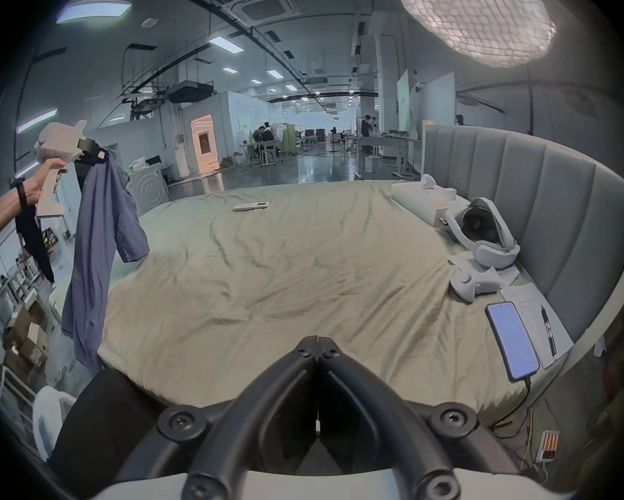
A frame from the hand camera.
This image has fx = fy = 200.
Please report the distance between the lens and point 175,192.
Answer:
about 4.394 m
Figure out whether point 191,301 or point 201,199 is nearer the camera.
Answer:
point 191,301
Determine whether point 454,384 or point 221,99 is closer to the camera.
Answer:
point 454,384
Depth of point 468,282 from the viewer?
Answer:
about 0.296 m
